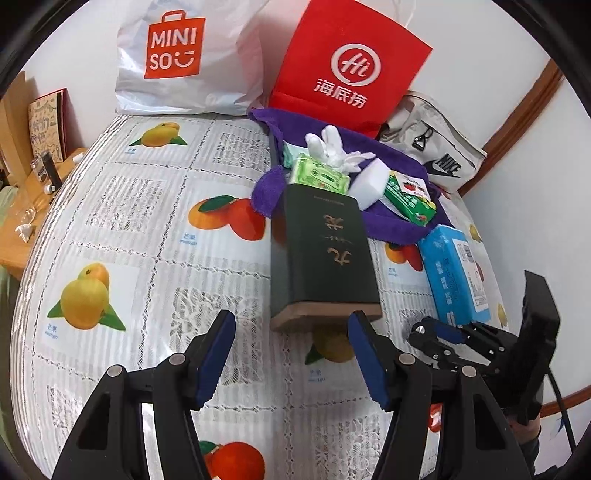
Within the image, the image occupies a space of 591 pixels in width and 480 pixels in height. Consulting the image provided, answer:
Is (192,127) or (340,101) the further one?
(340,101)

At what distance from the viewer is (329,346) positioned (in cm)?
20.2

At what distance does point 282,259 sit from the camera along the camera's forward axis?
7.03 inches

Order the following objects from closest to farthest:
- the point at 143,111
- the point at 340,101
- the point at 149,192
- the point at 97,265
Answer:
the point at 97,265 < the point at 149,192 < the point at 143,111 < the point at 340,101

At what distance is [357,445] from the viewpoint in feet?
0.52

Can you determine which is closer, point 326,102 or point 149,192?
point 149,192

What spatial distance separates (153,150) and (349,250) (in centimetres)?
27.3

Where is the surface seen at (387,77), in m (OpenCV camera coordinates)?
(0.169, -0.317, 0.280)

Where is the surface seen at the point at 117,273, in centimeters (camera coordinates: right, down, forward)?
(-15.7, 1.6, 16.0)

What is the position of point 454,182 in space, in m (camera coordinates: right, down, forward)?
(0.440, -0.200, 0.472)

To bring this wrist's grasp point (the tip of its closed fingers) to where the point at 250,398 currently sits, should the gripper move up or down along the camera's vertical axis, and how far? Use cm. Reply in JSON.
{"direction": "down", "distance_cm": 8.0}

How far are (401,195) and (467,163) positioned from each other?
13.37 inches

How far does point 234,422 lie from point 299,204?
0.620 feet

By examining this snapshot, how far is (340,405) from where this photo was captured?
0.17 metres

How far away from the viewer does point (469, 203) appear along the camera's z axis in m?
0.64

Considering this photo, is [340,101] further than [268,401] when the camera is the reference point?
Yes

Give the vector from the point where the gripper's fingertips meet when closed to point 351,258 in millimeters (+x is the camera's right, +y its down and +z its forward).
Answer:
(48, -33, 47)

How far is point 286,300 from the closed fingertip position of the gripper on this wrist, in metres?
0.03

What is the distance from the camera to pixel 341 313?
153mm

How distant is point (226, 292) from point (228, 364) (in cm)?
6.3

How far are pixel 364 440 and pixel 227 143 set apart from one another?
0.40m

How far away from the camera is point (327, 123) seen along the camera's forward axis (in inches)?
13.57

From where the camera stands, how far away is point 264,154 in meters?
0.30

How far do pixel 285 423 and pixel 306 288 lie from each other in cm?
12.0

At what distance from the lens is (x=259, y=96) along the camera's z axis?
33.7 cm

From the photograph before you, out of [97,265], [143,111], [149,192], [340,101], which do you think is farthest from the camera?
[340,101]

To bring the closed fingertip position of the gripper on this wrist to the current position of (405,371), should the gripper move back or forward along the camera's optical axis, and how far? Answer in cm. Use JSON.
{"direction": "back", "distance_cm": 6.4}
